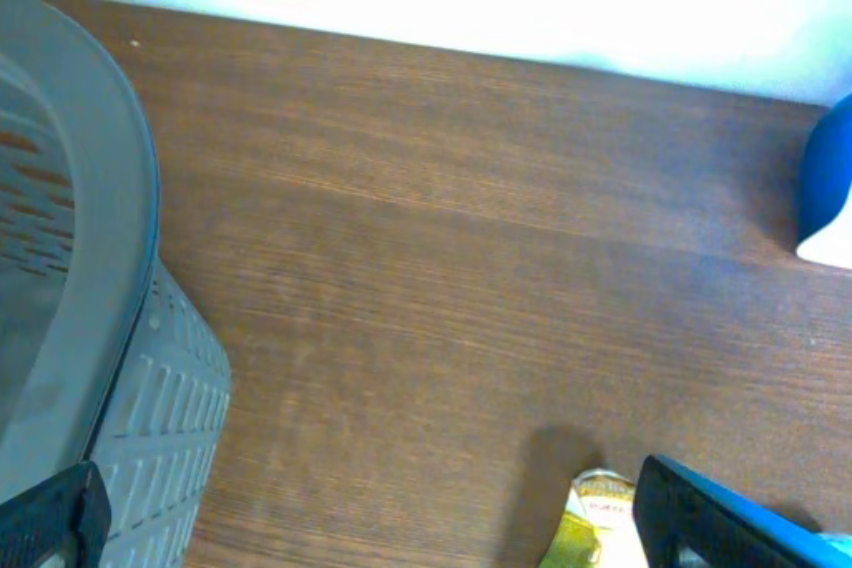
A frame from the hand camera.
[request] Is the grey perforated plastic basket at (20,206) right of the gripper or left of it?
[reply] Left
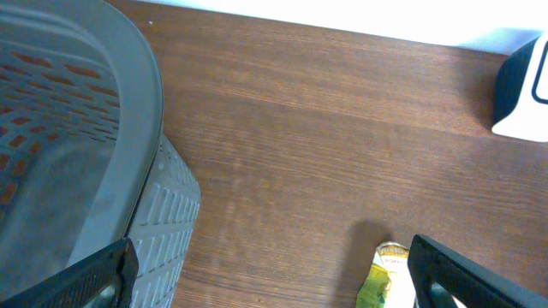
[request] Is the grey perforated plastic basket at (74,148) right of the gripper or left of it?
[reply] Left
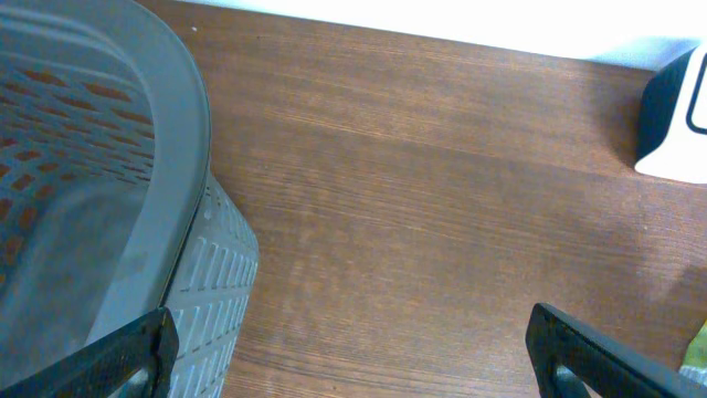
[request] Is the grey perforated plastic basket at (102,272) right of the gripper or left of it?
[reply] Left
